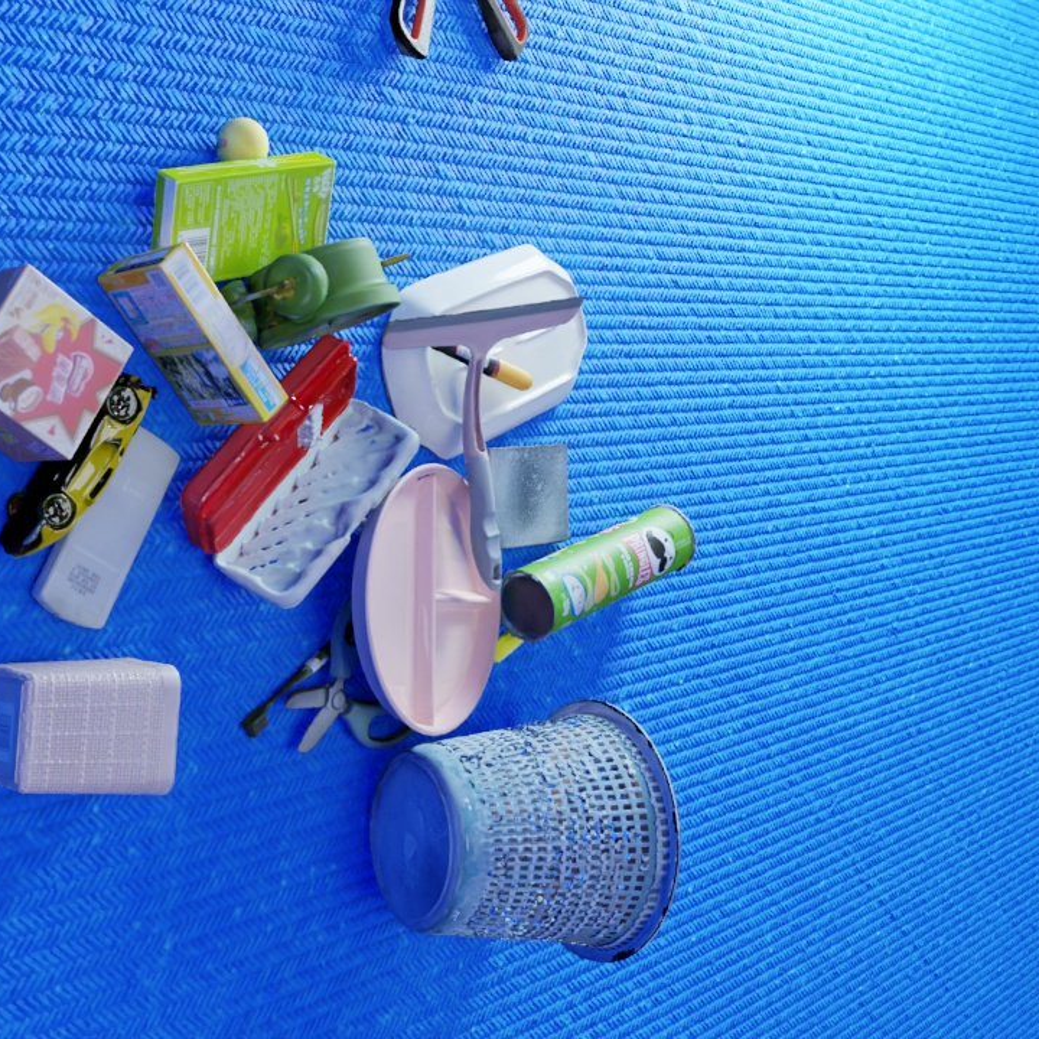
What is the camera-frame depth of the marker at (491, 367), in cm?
116.3
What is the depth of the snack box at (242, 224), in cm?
100.9
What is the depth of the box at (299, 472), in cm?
102.8
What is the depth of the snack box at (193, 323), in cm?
96.4
